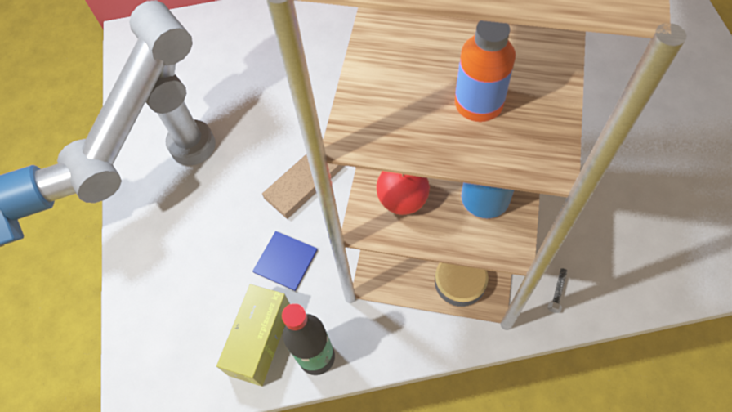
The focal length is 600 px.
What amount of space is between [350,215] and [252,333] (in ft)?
0.829

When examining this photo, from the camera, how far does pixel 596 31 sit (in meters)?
0.391

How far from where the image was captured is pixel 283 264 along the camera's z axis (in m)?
1.034

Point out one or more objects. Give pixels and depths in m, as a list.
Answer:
- bottle [307,340]: 0.810 m
- box [294,187]: 1.084 m

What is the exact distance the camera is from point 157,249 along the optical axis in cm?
106.8

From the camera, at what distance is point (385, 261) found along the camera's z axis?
3.379 feet

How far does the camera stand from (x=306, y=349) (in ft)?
2.697

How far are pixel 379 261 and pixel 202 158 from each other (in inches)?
15.50

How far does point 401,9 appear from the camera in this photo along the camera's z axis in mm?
407

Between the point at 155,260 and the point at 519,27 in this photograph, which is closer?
the point at 519,27

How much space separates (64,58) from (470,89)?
1.929m

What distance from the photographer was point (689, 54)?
3.944 feet

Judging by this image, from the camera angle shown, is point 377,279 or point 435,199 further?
point 377,279

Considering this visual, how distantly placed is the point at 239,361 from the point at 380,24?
1.734ft

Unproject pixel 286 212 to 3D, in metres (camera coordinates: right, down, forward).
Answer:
(-0.141, 0.012, 1.063)

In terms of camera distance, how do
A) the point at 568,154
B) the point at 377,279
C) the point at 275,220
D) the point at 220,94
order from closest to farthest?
the point at 568,154
the point at 377,279
the point at 275,220
the point at 220,94

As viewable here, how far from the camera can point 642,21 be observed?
0.387 m

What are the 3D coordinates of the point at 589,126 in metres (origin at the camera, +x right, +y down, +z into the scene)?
(0.423, -0.151, 1.138)
